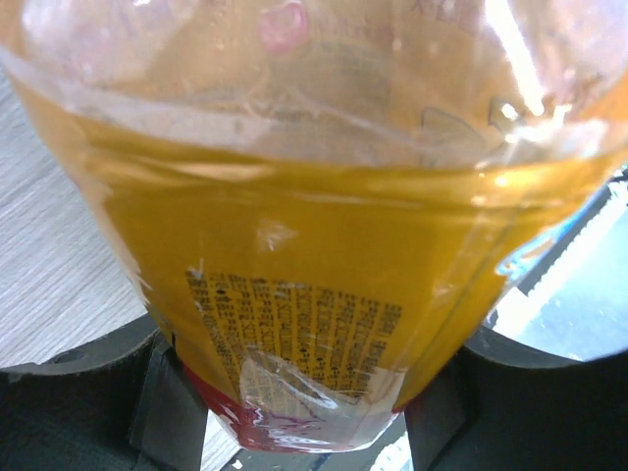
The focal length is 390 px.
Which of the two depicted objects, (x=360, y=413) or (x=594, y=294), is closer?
(x=360, y=413)

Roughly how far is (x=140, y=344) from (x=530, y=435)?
0.244 ft

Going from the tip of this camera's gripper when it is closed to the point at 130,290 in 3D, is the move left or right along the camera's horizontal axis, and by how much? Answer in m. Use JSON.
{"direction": "left", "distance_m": 0.117}

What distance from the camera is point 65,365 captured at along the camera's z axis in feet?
0.23

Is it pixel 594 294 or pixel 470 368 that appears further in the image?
pixel 594 294

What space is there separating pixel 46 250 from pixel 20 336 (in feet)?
0.18

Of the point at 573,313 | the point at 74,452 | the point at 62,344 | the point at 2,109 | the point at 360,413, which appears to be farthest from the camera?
the point at 573,313

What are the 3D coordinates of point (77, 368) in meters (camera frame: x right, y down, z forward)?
(-0.041, 0.023, 0.066)

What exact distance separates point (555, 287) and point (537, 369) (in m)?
0.39

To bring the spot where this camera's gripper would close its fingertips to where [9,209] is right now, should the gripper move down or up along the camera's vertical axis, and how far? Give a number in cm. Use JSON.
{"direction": "up", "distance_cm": 3.5}

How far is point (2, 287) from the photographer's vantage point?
0.23 meters

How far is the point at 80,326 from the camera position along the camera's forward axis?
0.24m

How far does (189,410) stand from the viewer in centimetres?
10.7

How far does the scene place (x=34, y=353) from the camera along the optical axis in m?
0.23

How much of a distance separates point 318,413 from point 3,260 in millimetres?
229

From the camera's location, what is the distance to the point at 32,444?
2.07 inches

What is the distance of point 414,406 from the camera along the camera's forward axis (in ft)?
0.36

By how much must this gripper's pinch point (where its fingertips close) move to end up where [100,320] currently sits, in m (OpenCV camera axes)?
(-0.134, 0.035, 0.096)

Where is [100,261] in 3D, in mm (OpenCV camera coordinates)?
(-135, 15, 241)

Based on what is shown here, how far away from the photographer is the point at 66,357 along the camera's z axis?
0.08 meters

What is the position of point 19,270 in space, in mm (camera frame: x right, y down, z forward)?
(-177, 20, 227)

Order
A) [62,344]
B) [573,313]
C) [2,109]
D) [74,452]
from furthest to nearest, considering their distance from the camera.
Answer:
1. [573,313]
2. [62,344]
3. [2,109]
4. [74,452]

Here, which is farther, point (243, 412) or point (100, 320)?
point (100, 320)

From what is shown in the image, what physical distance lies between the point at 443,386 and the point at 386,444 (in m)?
0.28

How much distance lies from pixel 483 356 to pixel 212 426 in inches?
10.20

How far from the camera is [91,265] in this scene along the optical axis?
0.24 metres

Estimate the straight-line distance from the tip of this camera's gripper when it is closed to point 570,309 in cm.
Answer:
36.0
